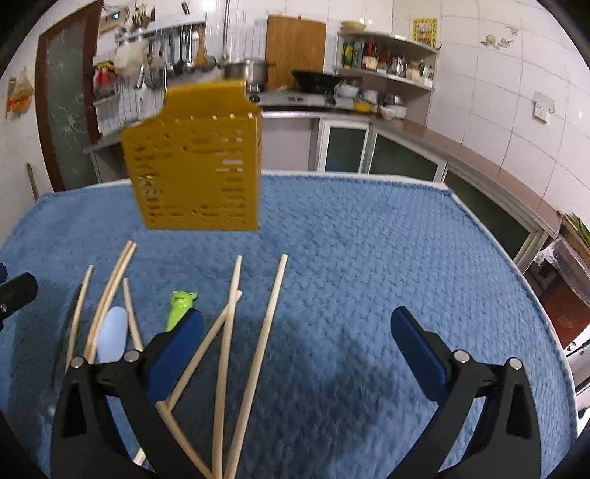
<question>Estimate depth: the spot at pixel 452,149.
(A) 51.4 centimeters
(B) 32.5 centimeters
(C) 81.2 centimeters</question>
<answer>(C)</answer>
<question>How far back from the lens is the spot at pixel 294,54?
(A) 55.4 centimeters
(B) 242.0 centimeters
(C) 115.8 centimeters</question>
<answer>(C)</answer>
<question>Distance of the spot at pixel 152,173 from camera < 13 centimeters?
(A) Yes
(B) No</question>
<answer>(B)</answer>
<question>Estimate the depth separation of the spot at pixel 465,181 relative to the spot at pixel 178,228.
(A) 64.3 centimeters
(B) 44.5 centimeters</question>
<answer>(B)</answer>
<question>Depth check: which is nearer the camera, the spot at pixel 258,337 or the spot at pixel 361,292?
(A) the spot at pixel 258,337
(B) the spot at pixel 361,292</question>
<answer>(A)</answer>
